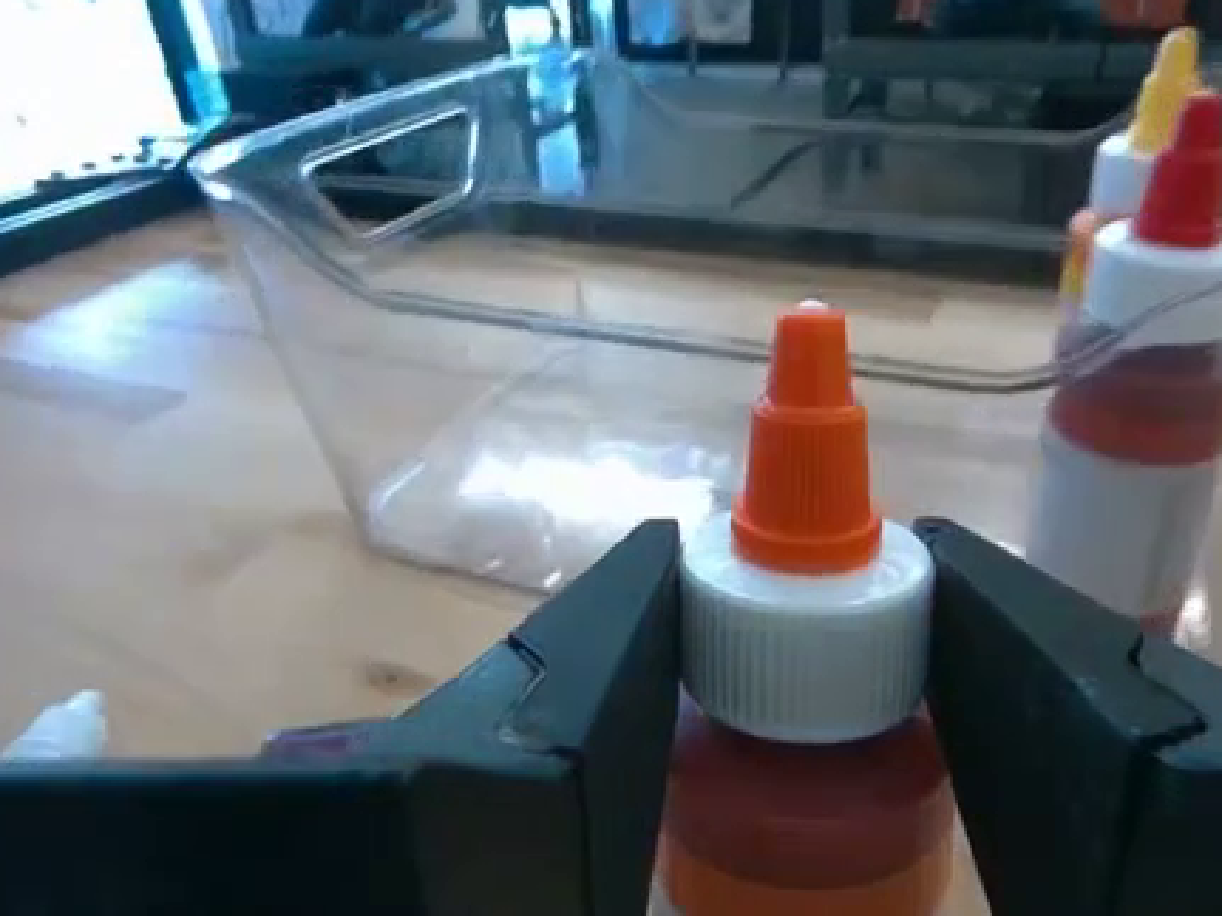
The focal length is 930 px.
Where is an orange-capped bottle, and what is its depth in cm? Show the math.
Position in the image: (809, 795)
Opposite edges: (685, 610), (928, 631)
Apparent span = √((928 − 685)² + (631 − 610)²) = 244 px
Real span ≈ 2.4 cm
Depth = focal length × real span / apparent span = 930 × 2.4 / 244 = 9.1 cm
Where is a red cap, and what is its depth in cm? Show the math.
Position in the image: (1180, 219)
Opposite edges: (1179, 244), (1191, 94)
Apparent span = √((1191 − 1179)² + (244 − 94)²) = 150 px
Real span ≈ 2.5 cm
Depth = focal length × real span / apparent span = 930 × 2.5 / 150 = 15.5 cm
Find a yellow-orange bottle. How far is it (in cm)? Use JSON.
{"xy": [1175, 66], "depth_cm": 21.1}
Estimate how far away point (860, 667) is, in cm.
8.7
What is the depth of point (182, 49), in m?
2.852
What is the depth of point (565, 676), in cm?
6.8
